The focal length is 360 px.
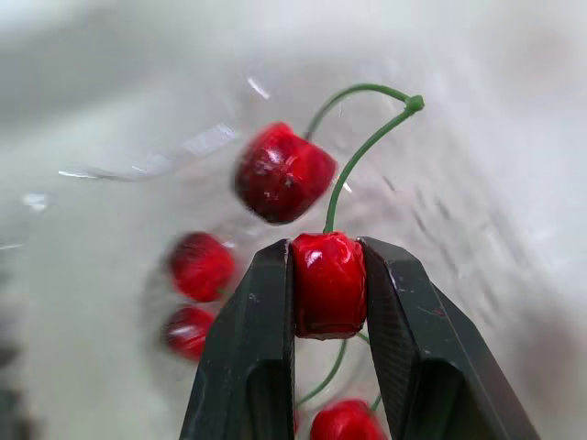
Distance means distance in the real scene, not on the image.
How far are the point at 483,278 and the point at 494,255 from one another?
1.2 cm

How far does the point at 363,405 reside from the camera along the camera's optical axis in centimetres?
15.9

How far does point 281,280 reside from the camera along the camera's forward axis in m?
0.073

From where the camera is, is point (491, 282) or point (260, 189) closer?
point (260, 189)

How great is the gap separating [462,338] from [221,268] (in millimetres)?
127

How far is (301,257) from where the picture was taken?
0.286 ft

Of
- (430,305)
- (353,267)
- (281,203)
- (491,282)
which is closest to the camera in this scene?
(430,305)

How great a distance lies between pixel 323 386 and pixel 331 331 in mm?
93

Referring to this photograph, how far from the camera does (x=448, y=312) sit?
0.065 meters

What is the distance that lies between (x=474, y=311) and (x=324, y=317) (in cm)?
10.7

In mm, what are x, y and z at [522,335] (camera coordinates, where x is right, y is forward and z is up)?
(99, 155, -49)

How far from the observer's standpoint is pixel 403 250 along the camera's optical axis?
0.276ft

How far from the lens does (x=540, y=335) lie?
0.505ft

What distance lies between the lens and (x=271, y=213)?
11.2 cm

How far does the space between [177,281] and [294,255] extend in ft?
0.318

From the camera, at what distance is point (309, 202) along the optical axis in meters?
0.113

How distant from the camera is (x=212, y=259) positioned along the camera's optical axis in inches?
6.68

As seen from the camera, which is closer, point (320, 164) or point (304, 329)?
point (304, 329)

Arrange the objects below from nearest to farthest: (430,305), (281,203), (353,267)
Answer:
(430,305)
(353,267)
(281,203)

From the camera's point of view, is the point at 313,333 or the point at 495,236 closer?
the point at 313,333

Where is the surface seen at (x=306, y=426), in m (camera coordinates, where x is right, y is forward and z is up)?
(0.005, 0.163, -0.093)

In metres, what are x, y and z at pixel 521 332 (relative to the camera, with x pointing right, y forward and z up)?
(0.099, 0.155, -0.048)
